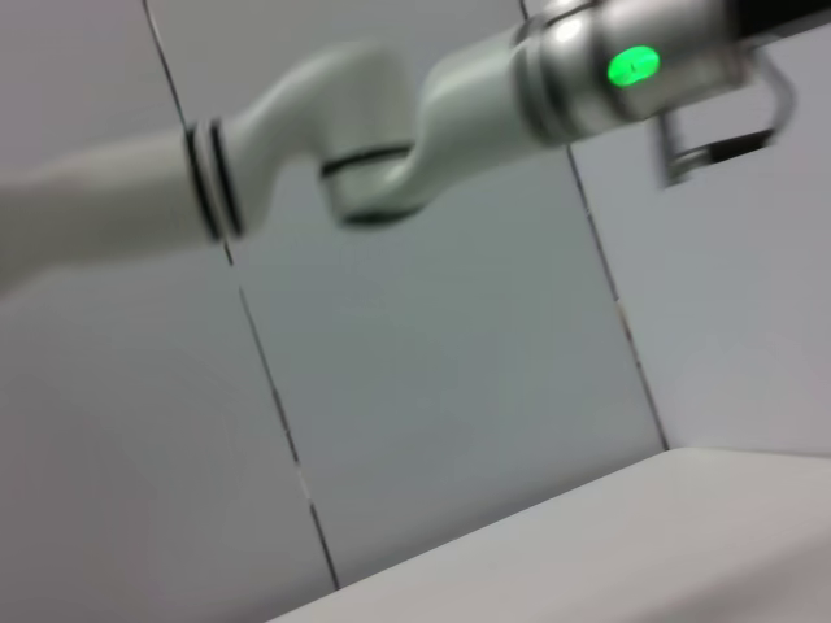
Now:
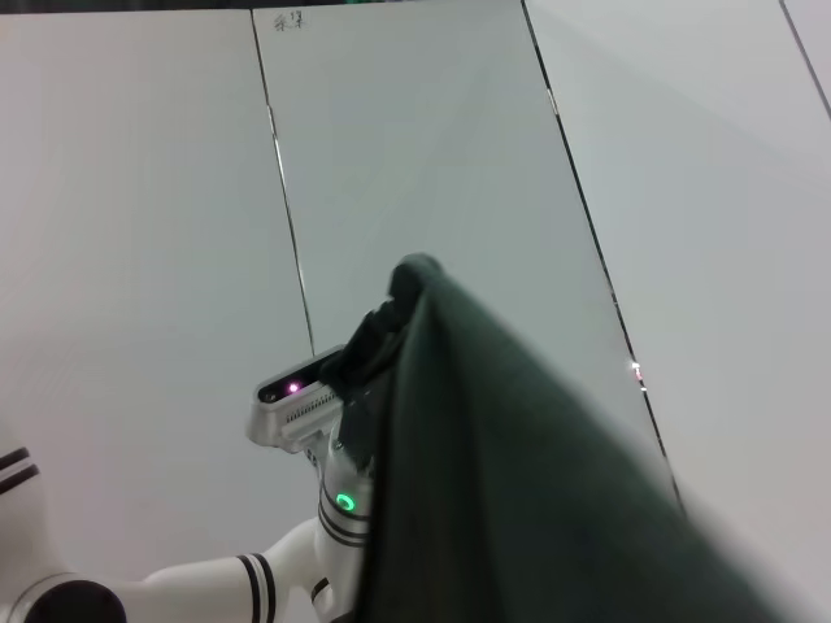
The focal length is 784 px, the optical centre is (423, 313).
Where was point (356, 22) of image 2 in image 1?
out of view
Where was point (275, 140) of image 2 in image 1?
out of view
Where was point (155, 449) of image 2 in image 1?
out of view
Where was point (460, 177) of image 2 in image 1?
out of view
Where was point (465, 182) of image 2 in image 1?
out of view
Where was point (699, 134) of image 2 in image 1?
out of view
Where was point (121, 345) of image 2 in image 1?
out of view
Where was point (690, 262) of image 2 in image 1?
out of view
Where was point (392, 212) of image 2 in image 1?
out of view
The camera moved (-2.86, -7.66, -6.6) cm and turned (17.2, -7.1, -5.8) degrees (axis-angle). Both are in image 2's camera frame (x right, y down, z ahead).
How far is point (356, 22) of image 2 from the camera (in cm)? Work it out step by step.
Same point in image 1: out of view, so can't triangulate
Depth by eye ≈ 107.4 cm
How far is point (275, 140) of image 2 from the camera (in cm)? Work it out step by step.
Same point in image 1: out of view, so can't triangulate
Depth by eye ≈ 98.7 cm
